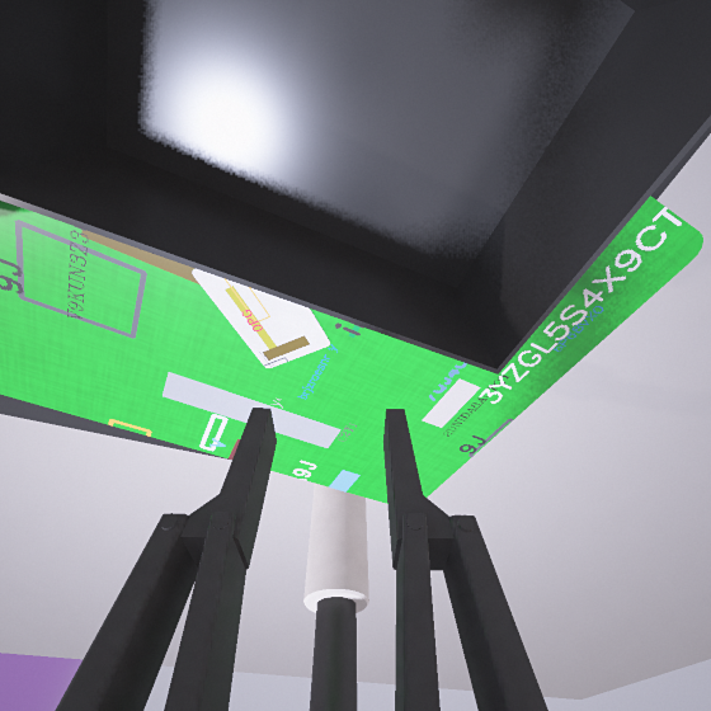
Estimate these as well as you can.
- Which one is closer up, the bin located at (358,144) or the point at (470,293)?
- The bin located at (358,144)
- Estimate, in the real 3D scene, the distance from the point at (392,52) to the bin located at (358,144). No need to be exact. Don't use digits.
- Four centimetres
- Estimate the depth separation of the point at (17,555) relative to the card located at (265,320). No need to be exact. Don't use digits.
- One hundred seventy-eight centimetres
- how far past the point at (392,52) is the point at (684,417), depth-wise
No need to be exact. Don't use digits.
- One hundred twenty-three centimetres
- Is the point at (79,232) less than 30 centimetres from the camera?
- Yes
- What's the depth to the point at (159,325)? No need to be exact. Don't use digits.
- Twenty-five centimetres
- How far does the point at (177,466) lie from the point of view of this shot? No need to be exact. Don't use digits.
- One hundred fifty-five centimetres
